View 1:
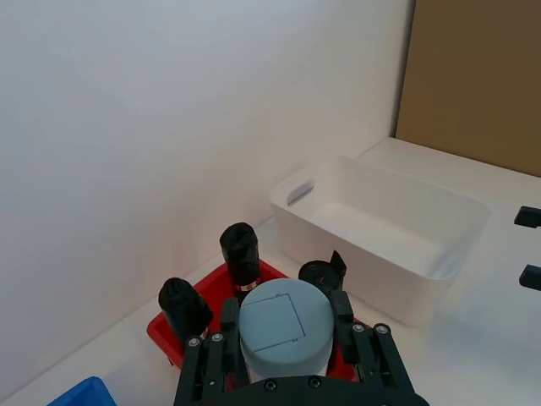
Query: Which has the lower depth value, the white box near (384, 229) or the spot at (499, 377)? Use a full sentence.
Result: The white box near (384, 229) and the spot at (499, 377) differ in depth, and the closer of them is the spot at (499, 377).
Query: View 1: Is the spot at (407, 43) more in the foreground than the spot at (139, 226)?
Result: No.
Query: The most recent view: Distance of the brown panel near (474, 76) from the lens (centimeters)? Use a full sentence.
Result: In camera coordinates, the brown panel near (474, 76) has a depth of 74.0cm.
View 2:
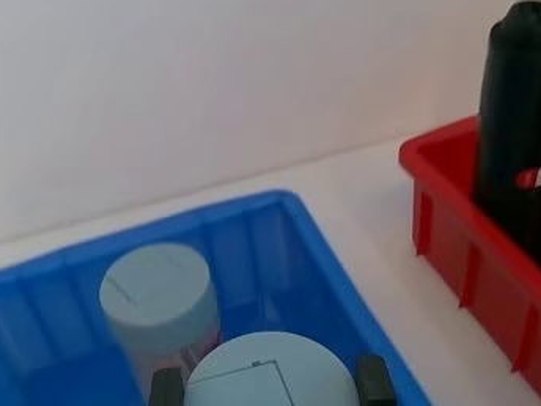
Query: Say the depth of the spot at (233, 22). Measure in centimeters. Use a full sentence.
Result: Looking through the camera, the spot at (233, 22) is about 38.9cm away.
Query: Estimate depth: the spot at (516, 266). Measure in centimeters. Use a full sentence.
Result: Looking through the camera, the spot at (516, 266) is about 27.9cm away.
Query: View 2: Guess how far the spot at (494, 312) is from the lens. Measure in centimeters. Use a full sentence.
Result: The camera sees the spot at (494, 312) at a depth of 32.4cm.
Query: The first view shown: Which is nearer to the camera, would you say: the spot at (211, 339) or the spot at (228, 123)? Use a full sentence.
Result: Comparing how far the spot at (211, 339) and the spot at (228, 123) are from the camera, the nearer is the spot at (211, 339).
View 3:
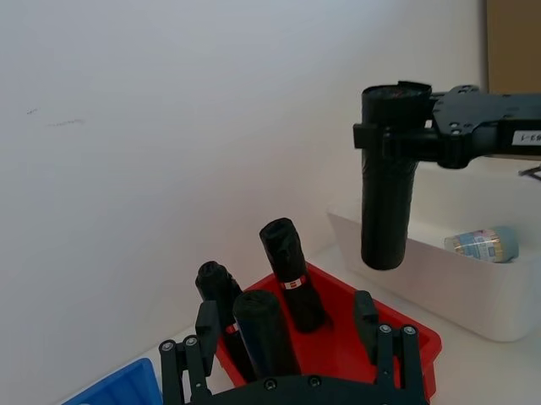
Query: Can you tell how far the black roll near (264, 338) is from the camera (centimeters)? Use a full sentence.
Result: Along the camera's viewing axis, the black roll near (264, 338) is 27.6cm out.
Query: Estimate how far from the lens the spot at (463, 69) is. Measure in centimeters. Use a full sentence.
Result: The camera's distance to the spot at (463, 69) comes out to 75.0cm.
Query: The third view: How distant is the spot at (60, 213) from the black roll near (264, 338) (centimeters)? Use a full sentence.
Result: The black roll near (264, 338) and the spot at (60, 213) sit about 32.1cm from each other.
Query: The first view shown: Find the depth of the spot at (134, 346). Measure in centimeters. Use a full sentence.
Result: The depth at the spot at (134, 346) is 47.5cm.
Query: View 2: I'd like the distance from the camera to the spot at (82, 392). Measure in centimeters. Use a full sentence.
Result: The depth of the spot at (82, 392) is 32.0cm.
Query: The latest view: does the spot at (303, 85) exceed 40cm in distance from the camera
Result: Yes.
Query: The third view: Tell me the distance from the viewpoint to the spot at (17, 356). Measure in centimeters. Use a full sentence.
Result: The spot at (17, 356) has a depth from the camera of 43.2cm.
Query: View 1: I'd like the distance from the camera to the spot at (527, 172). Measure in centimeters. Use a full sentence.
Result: The distance between the lens and the spot at (527, 172) is 75.0cm.
